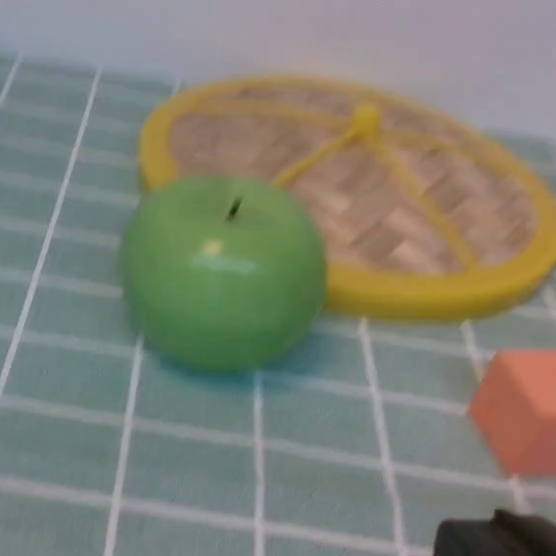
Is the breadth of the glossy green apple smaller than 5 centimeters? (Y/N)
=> N.
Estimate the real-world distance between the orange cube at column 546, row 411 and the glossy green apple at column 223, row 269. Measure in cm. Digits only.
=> 12.3
